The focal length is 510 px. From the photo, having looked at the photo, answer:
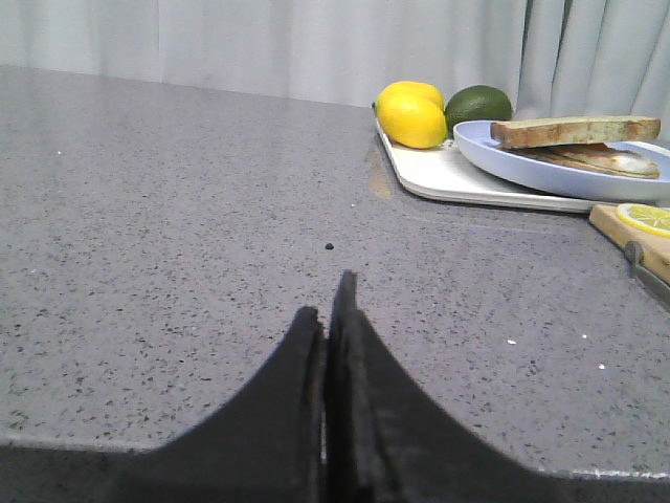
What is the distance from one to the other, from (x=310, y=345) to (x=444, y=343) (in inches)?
6.75

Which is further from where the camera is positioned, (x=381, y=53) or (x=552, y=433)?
(x=381, y=53)

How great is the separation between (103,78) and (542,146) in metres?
0.596

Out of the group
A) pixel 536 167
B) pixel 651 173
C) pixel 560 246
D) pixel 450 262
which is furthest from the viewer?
pixel 651 173

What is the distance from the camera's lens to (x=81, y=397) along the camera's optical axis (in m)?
0.200

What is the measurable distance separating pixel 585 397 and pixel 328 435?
175 mm

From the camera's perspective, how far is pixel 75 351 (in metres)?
0.223

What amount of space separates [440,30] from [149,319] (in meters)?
0.633

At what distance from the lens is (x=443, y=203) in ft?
1.425

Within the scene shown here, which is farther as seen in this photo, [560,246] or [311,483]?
[560,246]

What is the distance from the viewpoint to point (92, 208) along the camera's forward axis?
352mm

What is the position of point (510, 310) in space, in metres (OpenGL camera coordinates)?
(0.099, -0.047, -0.292)

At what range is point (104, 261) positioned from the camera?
0.292 metres

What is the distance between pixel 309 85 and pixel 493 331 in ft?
1.878

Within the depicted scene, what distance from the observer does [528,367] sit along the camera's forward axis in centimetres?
24.8

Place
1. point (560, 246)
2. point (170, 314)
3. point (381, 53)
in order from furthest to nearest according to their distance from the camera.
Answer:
point (381, 53), point (560, 246), point (170, 314)

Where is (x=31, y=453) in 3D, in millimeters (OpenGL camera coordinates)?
(-105, -78, -178)

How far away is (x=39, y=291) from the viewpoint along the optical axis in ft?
0.851

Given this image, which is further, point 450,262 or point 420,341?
point 450,262

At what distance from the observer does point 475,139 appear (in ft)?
1.860

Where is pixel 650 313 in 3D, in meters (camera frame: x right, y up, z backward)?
(0.187, -0.051, -0.308)

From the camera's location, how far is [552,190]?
44.2 cm

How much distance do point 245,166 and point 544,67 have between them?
1.675 feet
